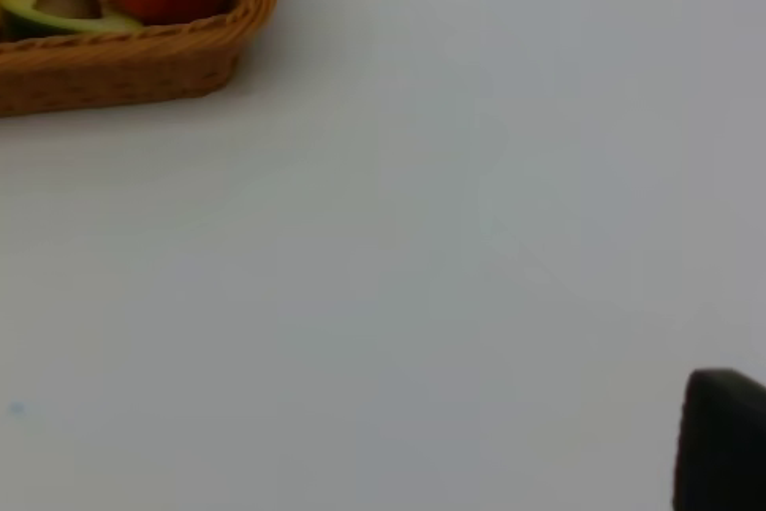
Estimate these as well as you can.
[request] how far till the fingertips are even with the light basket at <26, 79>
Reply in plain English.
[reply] Along where the gripper points, the separation between its tips and the light basket at <26, 79> is 392 millimetres.
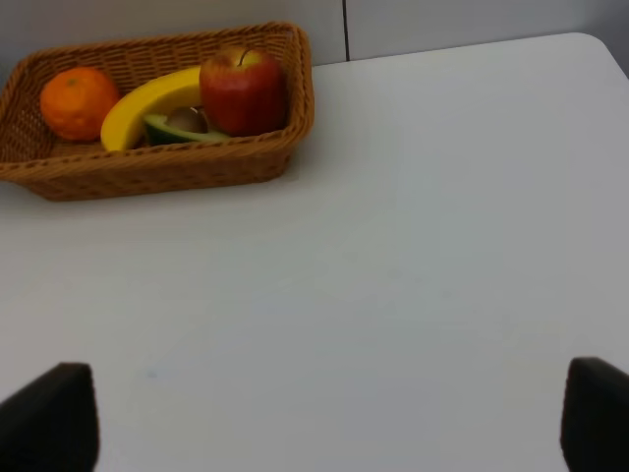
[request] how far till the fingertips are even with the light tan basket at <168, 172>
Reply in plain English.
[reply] Along where the gripper points, the separation between its tips and the light tan basket at <168, 172> is 395 millimetres.
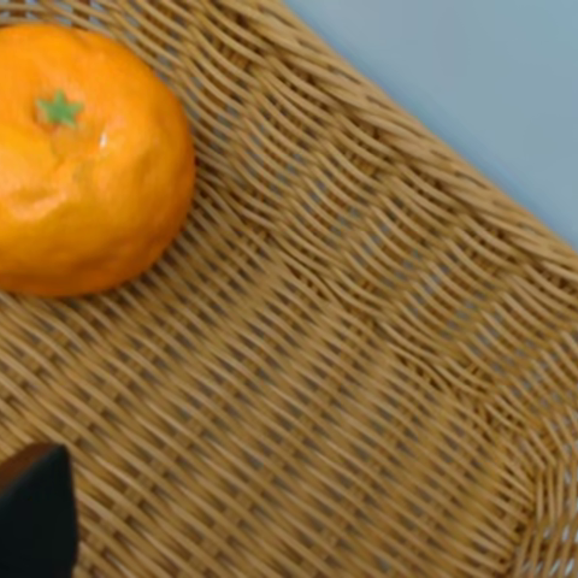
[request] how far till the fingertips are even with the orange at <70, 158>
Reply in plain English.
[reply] Along where the gripper points, the separation between its tips and the orange at <70, 158> is 83 millimetres.
